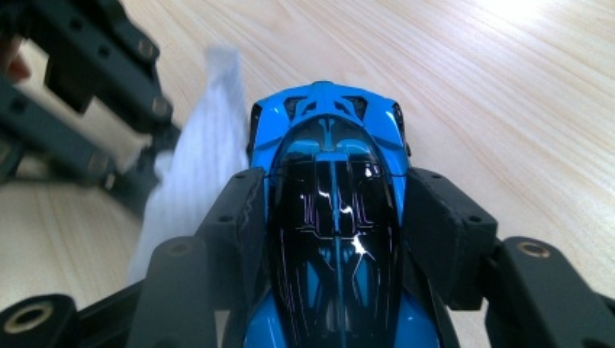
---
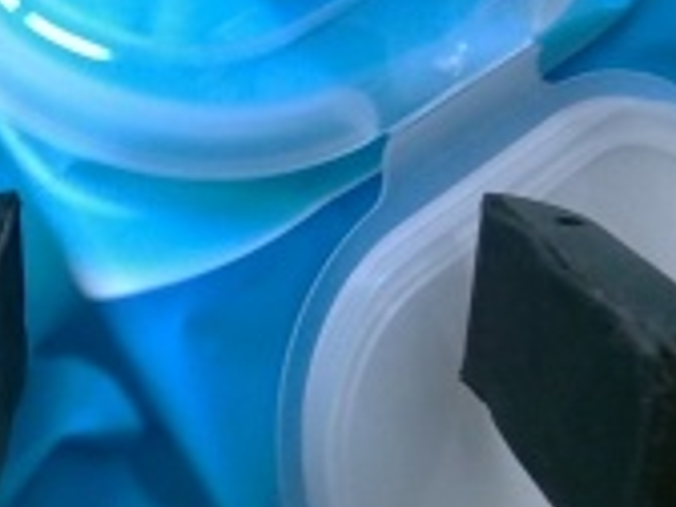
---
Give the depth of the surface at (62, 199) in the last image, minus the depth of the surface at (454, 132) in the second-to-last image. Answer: -8.1cm
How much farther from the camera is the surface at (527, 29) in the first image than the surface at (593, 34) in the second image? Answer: 10.0cm
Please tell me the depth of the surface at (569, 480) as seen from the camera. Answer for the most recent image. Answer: 8.0cm
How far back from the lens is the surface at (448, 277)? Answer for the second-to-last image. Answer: 7.0cm
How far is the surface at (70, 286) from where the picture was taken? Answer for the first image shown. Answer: 12.3cm
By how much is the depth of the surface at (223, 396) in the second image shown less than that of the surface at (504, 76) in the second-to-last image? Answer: 10.0cm
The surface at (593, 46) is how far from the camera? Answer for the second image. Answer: 11.2cm
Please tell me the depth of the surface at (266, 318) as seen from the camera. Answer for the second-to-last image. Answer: 8.0cm
